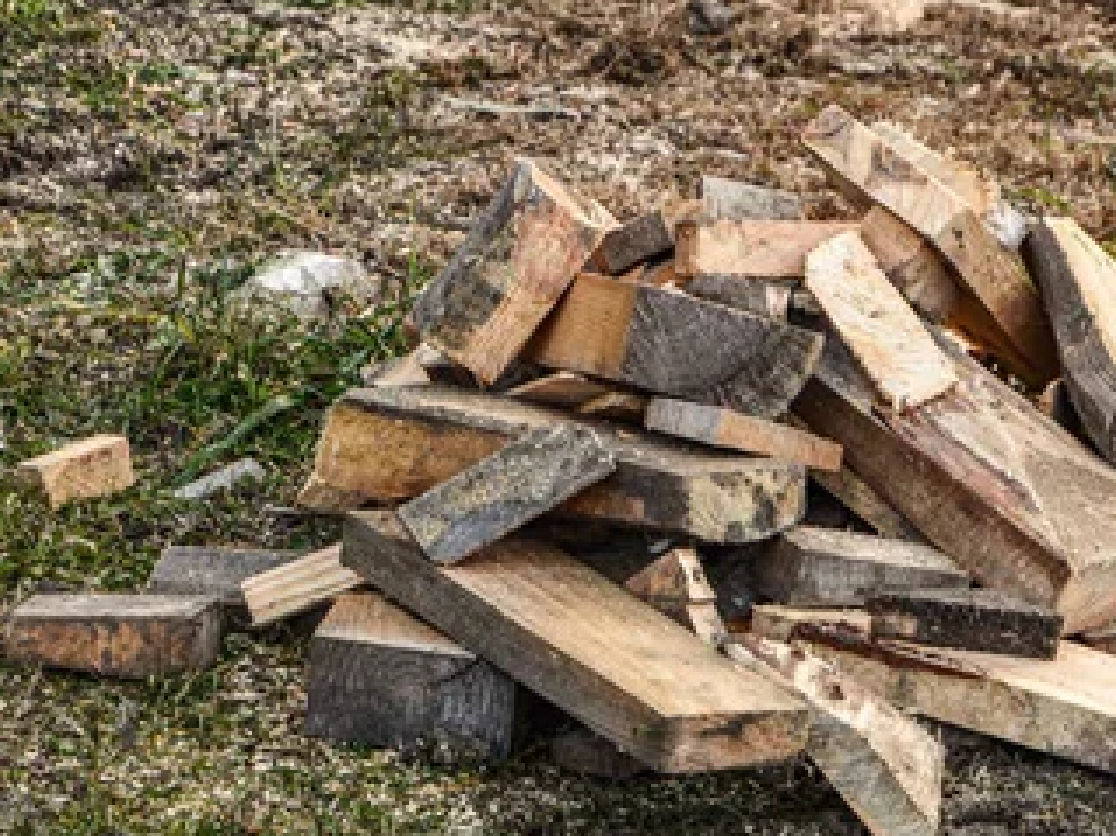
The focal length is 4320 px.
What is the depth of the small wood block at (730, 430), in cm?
699.4
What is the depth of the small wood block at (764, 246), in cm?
748.4
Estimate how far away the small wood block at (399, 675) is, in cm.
664.1
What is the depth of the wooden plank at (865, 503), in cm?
726.6
